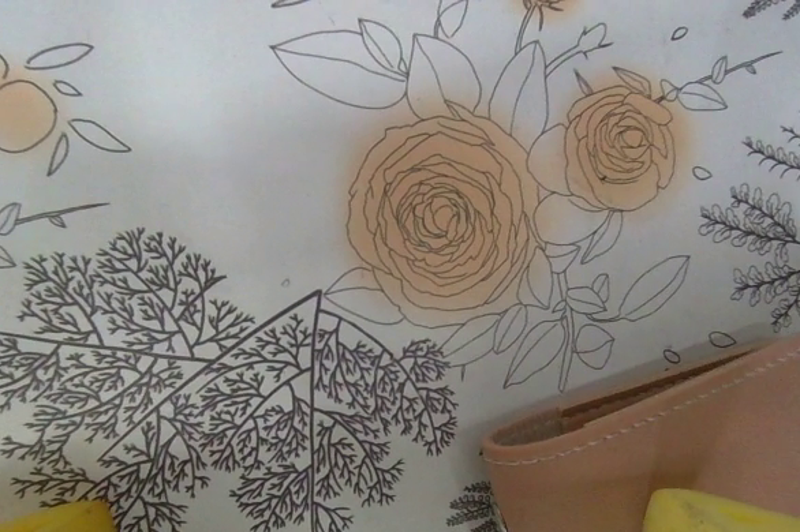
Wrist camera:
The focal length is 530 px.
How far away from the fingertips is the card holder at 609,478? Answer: About 4.3cm
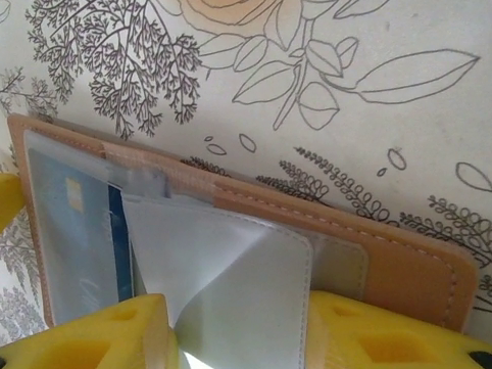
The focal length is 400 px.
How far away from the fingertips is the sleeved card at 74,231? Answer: About 8.0cm
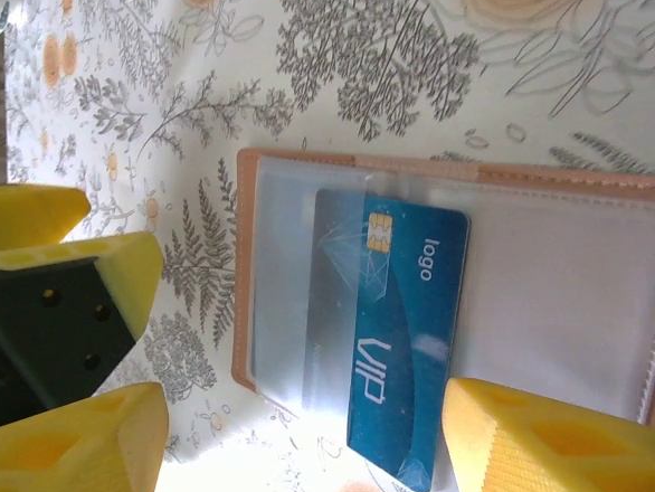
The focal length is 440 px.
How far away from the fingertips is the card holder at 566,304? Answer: About 6.9cm
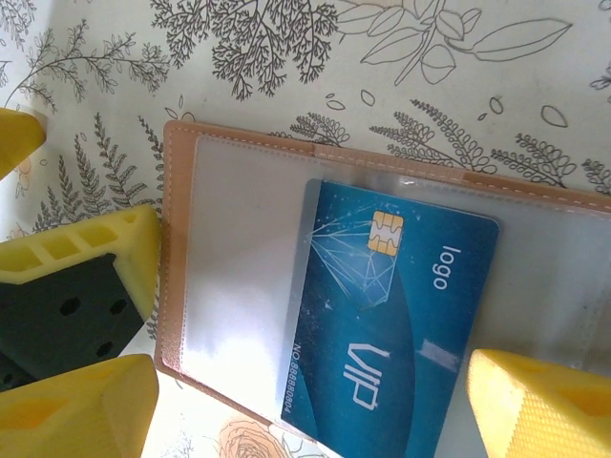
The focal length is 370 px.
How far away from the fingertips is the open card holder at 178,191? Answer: About 9.0cm
